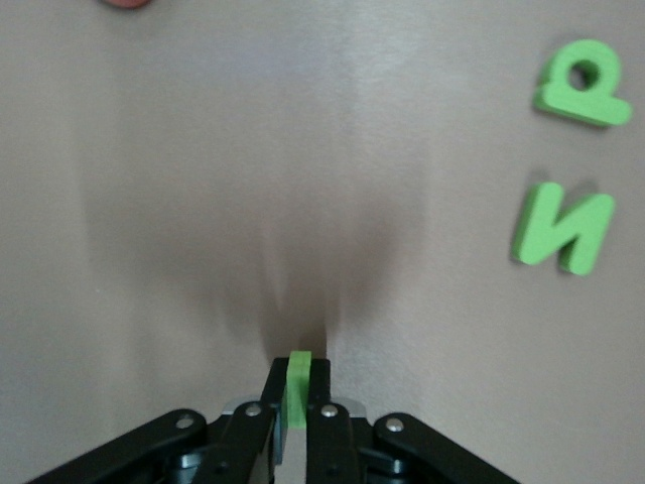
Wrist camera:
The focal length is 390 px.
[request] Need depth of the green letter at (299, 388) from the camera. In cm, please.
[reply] Around 14.1 cm.
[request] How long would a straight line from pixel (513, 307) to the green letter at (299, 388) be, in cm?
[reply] Around 9.4 cm.
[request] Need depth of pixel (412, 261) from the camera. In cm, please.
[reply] Around 15.7 cm.
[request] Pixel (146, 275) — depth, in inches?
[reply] Around 6.1 in.
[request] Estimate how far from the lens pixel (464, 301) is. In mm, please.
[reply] Around 161 mm.
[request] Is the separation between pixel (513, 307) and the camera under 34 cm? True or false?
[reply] True.
